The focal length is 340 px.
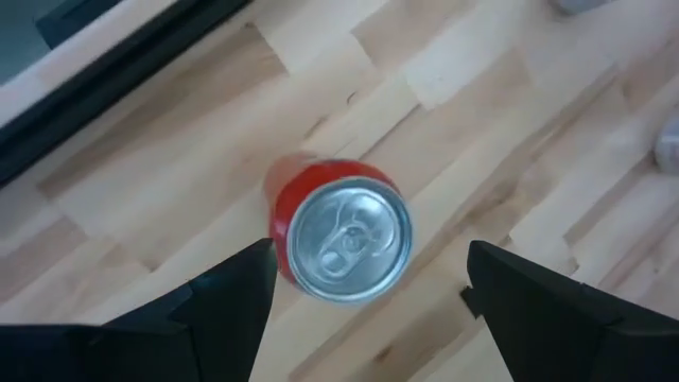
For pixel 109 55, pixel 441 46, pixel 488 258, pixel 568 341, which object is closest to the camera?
pixel 568 341

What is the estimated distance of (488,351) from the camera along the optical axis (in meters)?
0.32

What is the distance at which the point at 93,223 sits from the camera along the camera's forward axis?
0.22 metres

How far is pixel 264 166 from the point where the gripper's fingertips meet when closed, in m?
0.16

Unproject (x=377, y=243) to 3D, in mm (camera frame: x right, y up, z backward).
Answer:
(15, -21, -144)

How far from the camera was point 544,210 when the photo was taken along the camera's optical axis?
1.037 feet

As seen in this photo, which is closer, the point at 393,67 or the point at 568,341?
the point at 568,341

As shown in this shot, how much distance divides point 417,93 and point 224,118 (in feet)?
0.48

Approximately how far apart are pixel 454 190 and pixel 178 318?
261 mm

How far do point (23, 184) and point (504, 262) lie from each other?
26.8cm

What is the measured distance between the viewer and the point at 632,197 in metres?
0.34

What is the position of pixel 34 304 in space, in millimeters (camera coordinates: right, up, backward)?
(-199, -71, -220)

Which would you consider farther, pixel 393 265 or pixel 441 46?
pixel 441 46

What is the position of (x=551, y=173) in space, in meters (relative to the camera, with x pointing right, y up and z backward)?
(0.191, 0.019, -0.312)

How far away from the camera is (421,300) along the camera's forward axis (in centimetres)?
29.5

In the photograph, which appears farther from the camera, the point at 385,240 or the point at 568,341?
the point at 385,240

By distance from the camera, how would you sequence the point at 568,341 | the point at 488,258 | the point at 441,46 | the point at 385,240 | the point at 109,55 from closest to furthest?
1. the point at 568,341
2. the point at 488,258
3. the point at 385,240
4. the point at 109,55
5. the point at 441,46

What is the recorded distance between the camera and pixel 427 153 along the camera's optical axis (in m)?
0.28

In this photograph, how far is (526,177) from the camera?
305mm

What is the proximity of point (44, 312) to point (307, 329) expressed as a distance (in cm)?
17.7

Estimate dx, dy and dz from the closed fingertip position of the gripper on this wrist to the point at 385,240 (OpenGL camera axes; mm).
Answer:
(8, 0, -35)

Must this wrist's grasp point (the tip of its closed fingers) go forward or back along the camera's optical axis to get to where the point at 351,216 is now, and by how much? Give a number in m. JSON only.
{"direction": "forward", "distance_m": 0.031}

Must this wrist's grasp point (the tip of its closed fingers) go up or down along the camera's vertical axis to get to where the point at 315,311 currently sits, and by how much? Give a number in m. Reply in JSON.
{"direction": "down", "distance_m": 0.074}

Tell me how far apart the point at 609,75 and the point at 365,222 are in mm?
315

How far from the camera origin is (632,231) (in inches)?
13.74

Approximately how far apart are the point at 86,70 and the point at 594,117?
15.73 inches

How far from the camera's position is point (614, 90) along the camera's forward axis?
31.6 centimetres
